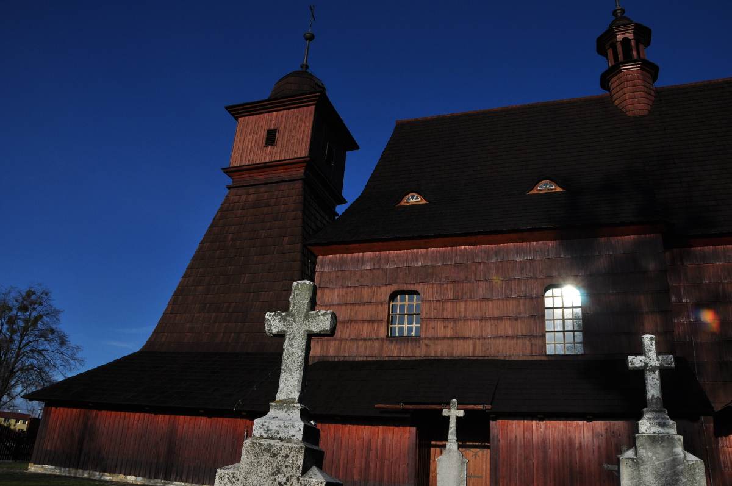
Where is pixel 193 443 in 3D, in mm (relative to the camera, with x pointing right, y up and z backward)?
(-5001, -5803, -15773)

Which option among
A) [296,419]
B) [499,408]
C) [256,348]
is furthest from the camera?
[256,348]

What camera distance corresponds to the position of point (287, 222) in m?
20.8

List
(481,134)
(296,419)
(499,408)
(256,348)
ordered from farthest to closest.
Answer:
(481,134)
(256,348)
(499,408)
(296,419)

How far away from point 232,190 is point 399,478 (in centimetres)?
1422

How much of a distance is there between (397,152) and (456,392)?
11.4 m

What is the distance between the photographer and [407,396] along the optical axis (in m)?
13.6

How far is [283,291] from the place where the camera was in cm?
1883

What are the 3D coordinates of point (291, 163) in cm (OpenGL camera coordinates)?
(-307, 326, -2244)

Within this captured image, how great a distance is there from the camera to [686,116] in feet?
60.5

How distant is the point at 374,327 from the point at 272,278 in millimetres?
4731

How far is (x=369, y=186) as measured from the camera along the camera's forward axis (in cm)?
2073

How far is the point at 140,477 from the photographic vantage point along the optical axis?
626 inches

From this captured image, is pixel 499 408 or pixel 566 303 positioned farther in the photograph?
pixel 566 303

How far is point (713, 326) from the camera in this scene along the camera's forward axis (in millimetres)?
13734

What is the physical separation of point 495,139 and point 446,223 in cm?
562

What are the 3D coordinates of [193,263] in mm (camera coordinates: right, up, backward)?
(-6707, -781, -21156)

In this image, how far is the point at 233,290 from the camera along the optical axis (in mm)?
19734

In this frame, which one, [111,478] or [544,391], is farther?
[111,478]

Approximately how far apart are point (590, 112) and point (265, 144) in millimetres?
13040

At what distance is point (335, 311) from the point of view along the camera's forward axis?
1730 centimetres

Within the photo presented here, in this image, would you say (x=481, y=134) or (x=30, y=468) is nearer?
(x=30, y=468)

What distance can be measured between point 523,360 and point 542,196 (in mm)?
5324
